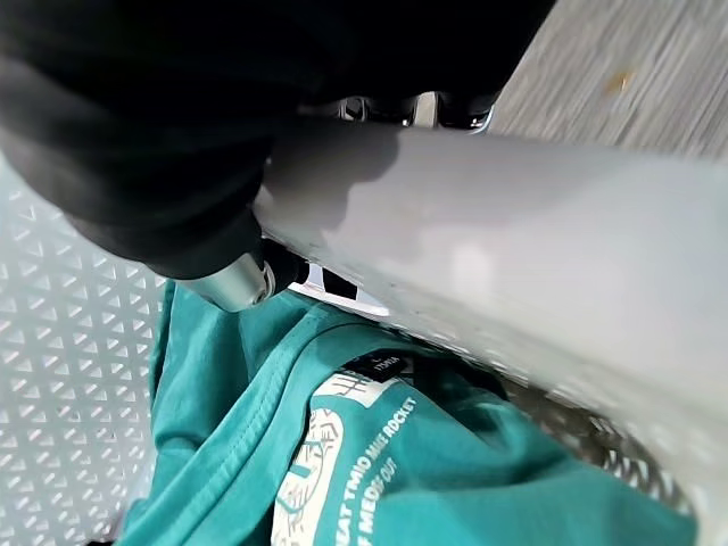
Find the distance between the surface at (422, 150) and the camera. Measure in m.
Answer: 0.069 m
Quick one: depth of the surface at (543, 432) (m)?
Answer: 0.116 m
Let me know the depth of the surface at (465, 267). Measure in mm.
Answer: 65 mm
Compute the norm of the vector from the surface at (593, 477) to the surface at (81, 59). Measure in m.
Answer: 0.142 m
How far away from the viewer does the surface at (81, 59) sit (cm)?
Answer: 4.1 cm
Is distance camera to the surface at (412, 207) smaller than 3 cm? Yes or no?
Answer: No
